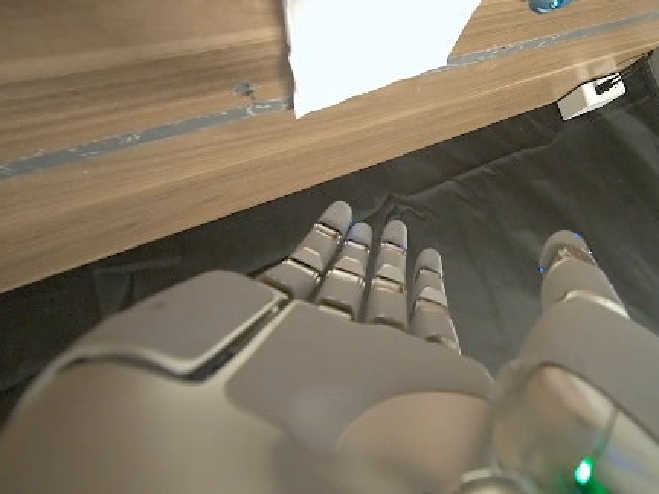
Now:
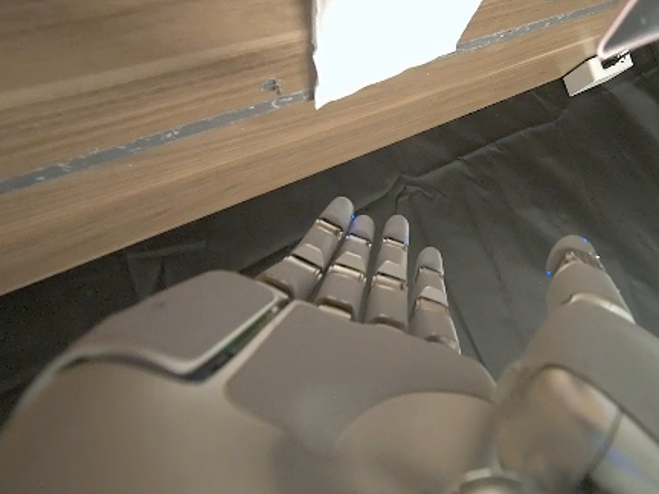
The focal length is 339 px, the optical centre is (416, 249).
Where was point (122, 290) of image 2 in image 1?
[86, 308]
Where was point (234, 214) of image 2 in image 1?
[213, 229]
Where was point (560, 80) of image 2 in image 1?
[554, 104]
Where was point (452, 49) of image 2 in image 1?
[443, 63]
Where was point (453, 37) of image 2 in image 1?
[445, 50]
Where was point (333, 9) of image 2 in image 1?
[309, 5]
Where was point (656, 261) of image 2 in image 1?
[653, 288]
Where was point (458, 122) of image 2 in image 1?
[451, 142]
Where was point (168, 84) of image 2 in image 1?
[121, 80]
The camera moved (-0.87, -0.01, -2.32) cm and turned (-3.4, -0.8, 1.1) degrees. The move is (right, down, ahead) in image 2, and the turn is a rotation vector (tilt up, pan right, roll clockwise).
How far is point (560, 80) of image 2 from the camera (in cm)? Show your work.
Same point in image 1: (554, 104)
Lens distortion: small, but non-square pixels can throw off triangulation
Estimated depth ≈ 73.5 cm
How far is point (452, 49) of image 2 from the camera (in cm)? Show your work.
Same point in image 1: (443, 63)
Lens distortion: small, but non-square pixels can throw off triangulation
Estimated depth ≈ 32.5 cm
